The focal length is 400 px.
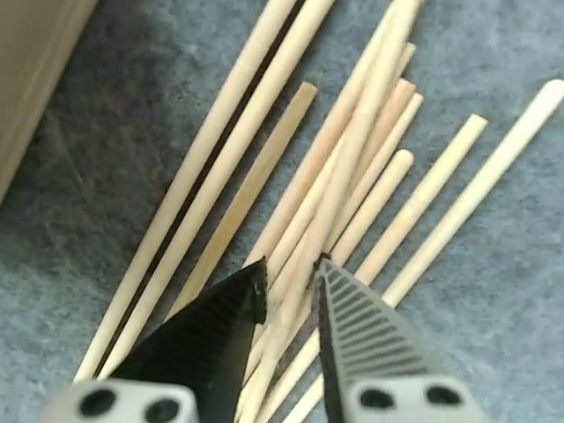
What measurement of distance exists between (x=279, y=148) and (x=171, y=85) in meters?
0.033

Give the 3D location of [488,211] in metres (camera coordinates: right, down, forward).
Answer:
(0.058, 0.000, 0.113)

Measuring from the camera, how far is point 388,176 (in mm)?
112

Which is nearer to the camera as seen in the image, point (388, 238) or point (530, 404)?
point (388, 238)

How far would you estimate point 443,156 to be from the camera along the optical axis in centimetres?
10.8

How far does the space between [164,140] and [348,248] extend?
6.2 centimetres

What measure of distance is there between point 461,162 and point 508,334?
0.210ft

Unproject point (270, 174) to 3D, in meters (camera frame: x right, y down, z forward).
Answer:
(-0.004, -0.010, 0.115)

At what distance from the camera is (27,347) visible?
148 millimetres

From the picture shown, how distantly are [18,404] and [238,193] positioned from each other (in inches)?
5.36

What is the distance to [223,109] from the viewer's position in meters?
0.102

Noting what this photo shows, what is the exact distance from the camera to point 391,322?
97 millimetres

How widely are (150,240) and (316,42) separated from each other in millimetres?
74

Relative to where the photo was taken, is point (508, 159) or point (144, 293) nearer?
point (508, 159)

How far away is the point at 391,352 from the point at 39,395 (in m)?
0.147

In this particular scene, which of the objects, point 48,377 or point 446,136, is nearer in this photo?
point 446,136

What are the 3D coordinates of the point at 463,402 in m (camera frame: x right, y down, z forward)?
(0.032, 0.034, 0.071)

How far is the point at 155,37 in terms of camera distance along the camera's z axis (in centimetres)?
9.9

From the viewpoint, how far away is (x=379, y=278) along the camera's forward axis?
126 mm

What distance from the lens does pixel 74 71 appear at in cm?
10.4

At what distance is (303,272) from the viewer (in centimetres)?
12.6

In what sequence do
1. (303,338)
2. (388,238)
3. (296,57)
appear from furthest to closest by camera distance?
(303,338), (388,238), (296,57)

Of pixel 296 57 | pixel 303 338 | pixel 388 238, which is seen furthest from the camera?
pixel 303 338
